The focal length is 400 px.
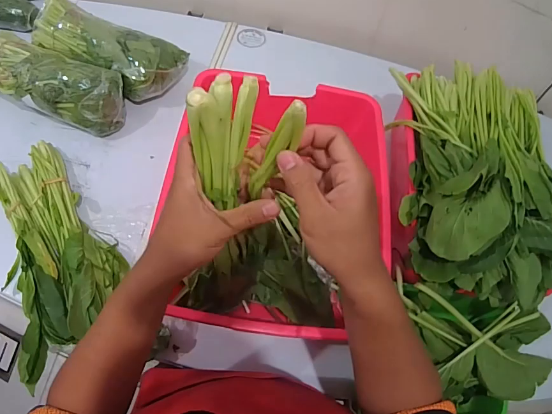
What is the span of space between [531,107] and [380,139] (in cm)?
39.5

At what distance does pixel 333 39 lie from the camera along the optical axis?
1028 mm

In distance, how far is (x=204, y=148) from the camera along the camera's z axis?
34.0 centimetres

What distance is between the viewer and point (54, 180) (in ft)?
2.184

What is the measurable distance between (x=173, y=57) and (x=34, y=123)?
1.164 feet

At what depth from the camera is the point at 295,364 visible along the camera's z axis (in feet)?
2.061

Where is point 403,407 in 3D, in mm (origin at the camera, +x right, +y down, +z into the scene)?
(146, 225, 381)

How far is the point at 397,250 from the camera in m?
0.678

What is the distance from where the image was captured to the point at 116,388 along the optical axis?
1.205ft

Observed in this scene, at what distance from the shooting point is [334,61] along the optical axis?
981mm

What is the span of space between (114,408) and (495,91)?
80.1cm

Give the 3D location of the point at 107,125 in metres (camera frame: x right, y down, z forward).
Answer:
(-0.338, -0.158, 0.727)

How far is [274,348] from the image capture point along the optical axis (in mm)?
634

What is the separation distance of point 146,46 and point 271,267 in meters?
0.512

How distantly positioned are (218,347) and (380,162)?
41.0 centimetres

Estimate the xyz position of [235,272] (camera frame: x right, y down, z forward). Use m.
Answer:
(-0.048, 0.081, 0.477)

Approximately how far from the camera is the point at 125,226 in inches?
26.67

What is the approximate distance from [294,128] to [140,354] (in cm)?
28.2
